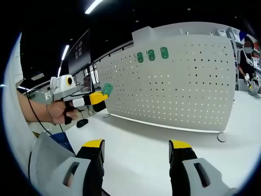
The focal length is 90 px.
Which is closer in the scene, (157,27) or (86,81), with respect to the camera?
(86,81)

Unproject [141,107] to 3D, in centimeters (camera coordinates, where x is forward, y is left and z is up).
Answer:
(41.4, -2.7, -3.3)

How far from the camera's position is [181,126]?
320mm

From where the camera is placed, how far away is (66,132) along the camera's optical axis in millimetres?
423

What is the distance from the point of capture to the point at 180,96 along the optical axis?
11.25 inches

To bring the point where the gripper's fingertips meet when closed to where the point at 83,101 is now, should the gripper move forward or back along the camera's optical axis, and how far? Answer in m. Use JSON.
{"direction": "forward", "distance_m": 0.066}

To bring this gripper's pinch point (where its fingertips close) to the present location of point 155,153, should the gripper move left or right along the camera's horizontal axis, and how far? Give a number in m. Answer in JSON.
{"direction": "right", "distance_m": 0.058}

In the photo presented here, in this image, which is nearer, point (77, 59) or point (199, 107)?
point (199, 107)

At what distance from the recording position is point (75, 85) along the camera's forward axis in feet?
0.77

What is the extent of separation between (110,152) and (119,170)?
9.4 cm

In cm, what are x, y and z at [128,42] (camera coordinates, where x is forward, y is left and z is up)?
(323.4, 29.4, 260.3)

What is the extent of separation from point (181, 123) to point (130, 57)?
14.16 inches

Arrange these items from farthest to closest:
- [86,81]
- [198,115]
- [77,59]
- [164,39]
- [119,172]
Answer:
1. [86,81]
2. [77,59]
3. [198,115]
4. [164,39]
5. [119,172]

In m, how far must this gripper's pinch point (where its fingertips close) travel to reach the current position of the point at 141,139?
0.23

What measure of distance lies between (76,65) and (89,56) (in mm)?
312

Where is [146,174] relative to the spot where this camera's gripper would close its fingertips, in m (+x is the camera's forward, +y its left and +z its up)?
(0.051, -0.021, -0.157)

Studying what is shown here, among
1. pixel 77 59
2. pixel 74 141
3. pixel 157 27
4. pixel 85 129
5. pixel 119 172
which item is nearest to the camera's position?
pixel 119 172

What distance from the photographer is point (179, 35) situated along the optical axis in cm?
20.2

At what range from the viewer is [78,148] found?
0.29 metres

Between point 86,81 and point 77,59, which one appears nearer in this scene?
point 77,59

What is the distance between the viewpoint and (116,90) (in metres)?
0.47

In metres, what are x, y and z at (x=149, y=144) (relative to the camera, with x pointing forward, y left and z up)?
(0.299, -0.055, -0.168)

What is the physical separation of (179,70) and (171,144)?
9.93 inches

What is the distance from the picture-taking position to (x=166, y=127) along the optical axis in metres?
0.37

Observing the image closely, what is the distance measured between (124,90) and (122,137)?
0.23 meters

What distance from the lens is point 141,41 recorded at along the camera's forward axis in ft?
8.01

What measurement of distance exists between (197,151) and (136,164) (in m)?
0.21
